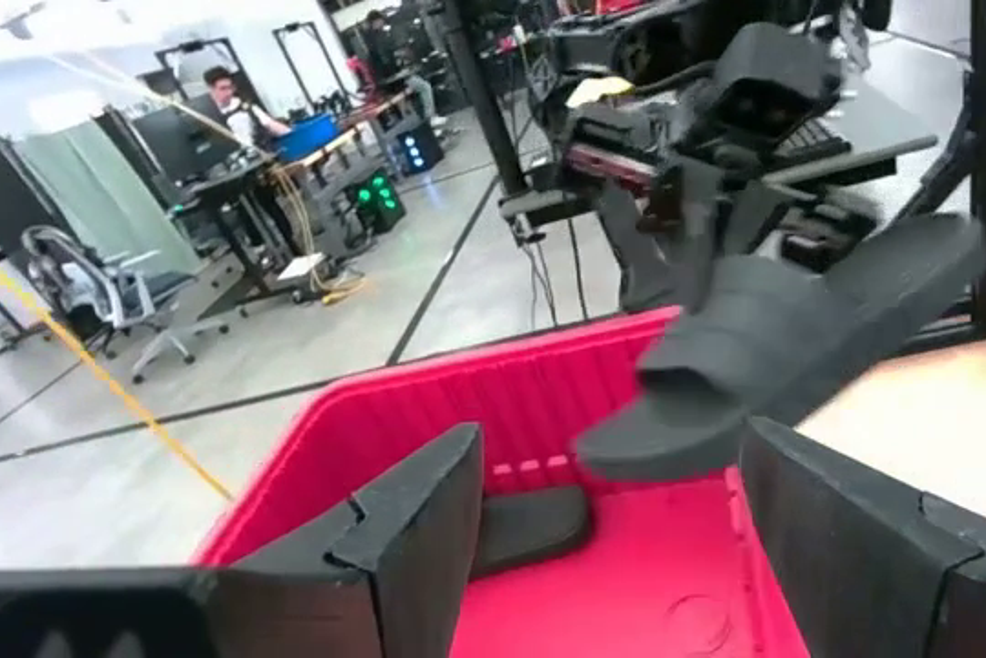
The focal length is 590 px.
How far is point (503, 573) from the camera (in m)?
0.60
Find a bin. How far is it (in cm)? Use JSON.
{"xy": [663, 593], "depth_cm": 52.0}
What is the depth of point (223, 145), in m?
4.09
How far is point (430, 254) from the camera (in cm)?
422.5
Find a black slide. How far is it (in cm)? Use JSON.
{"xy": [793, 328], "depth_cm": 26.6}
